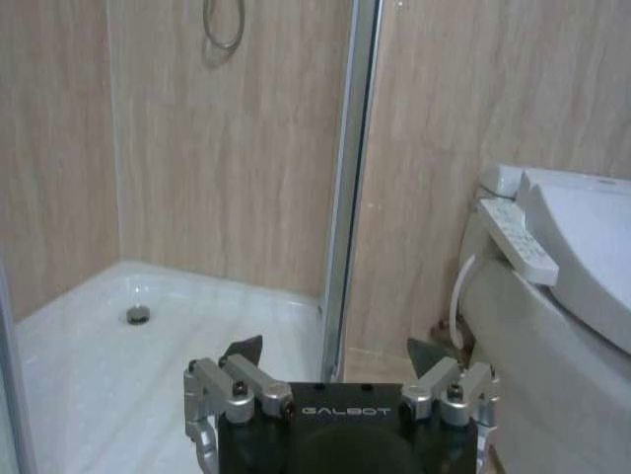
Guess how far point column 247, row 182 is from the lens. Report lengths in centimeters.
approx. 113.2cm
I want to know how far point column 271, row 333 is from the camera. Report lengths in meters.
approx. 1.074m
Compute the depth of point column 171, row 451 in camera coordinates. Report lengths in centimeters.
approx. 71.1cm
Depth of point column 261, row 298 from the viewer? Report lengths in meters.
approx. 1.183m
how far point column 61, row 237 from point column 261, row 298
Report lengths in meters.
approx. 0.627m
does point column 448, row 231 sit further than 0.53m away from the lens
yes
